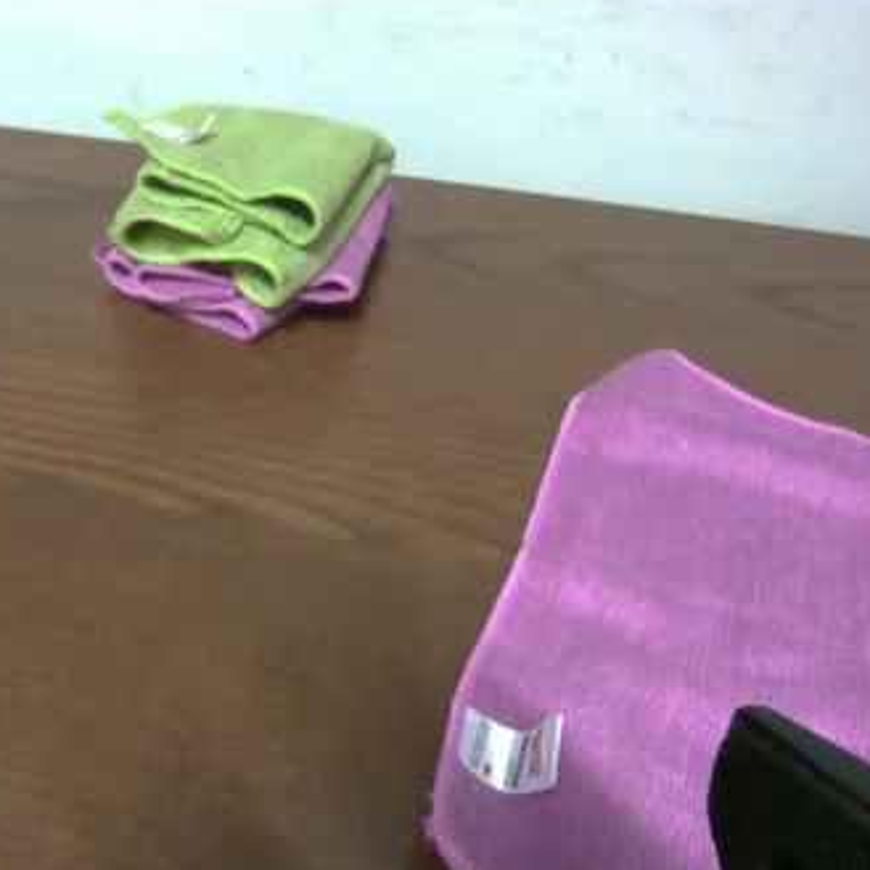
Would a small leftward shift of the gripper, as seen by the wrist camera, take it away from or toward the small white tag located at x=509, y=757? Away from
A hand reaching in from which edge of the photo is less likely to knock the cloth located at x=850, y=580, right or left? Left
